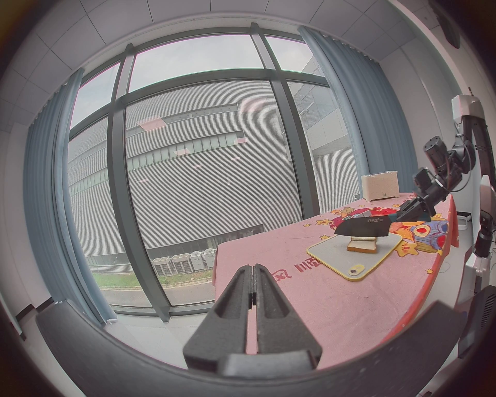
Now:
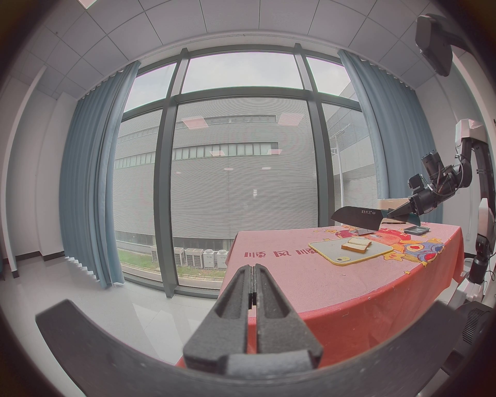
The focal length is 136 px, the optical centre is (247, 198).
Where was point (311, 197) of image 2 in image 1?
[289, 181]
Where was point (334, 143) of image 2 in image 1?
[305, 122]
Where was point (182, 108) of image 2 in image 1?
[131, 110]
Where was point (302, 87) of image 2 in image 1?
[263, 66]
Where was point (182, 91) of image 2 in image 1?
[129, 91]
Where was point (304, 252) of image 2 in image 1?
[306, 267]
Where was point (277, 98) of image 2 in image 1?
[236, 81]
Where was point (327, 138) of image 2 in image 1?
[297, 118]
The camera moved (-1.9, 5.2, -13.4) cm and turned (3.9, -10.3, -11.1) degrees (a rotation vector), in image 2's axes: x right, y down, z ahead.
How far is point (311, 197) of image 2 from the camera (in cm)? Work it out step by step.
Match in image 1: (289, 181)
Lens distortion: small
Corrected for the turn = (289, 181) rotated by (-3.9, 10.3, 11.1) degrees = (319, 201)
Parallax in x = 319 − 311 = 8 px, too small to triangulate
Depth by eye ≈ 117.3 cm
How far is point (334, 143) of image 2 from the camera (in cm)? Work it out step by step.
Match in image 1: (305, 122)
Lens distortion: too large to triangulate
Depth by eye ≈ 114.9 cm
